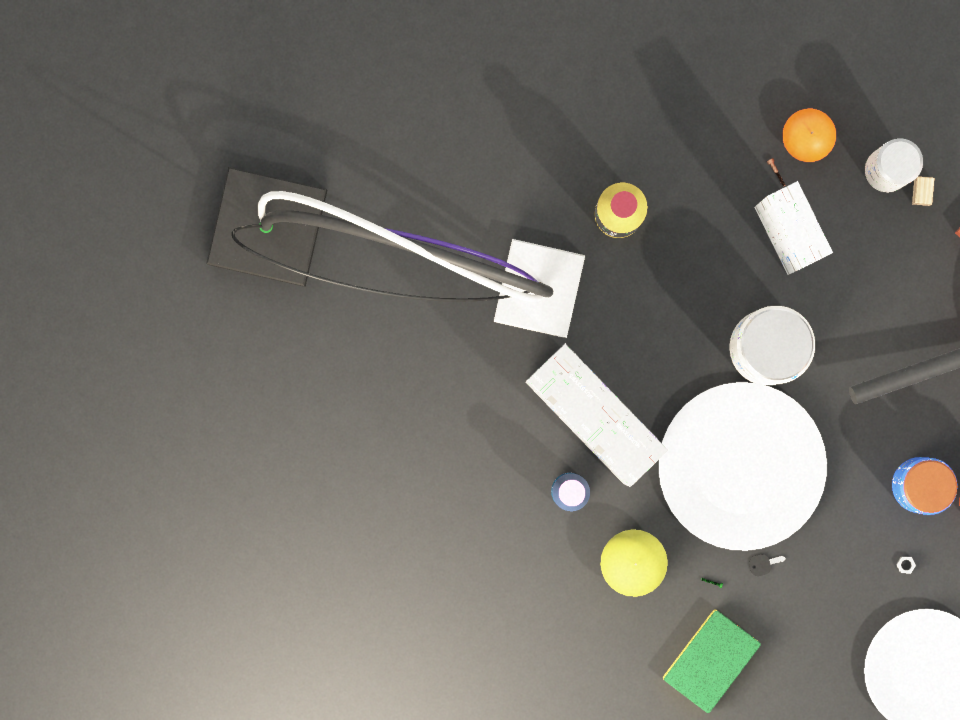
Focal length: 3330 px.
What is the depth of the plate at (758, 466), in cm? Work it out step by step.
Physical size ≈ 19.7 cm
Edge pixels: (659, 466), (826, 466)
Size in the image = 826 − 659 = 167 px
Depth = focal length × physical size ÷ size in the image = 3330 × 19.7 ÷ 167 = 392.8 cm
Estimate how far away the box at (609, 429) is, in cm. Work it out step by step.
Physical size ≈ 16.7 cm
Edge pixels: (545, 362), (648, 469)
Size in the image = √((648 − 545)² + (469 − 362)²) = 149 px
Depth = focal length × physical size ÷ size in the image = 3330 × 16.7 ÷ 149 = 373.2 cm
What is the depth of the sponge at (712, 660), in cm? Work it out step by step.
Physical size ≈ 10.3 cm
Edge pixels: (685, 696), (738, 626)
Size in the image = √((738 − 685)² + (696 − 626)²) = 88 px
Depth = focal length × physical size ÷ size in the image = 3330 × 10.3 ÷ 88 = 389.8 cm
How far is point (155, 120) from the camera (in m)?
3.954
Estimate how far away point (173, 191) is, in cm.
395.2
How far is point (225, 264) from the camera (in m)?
3.918
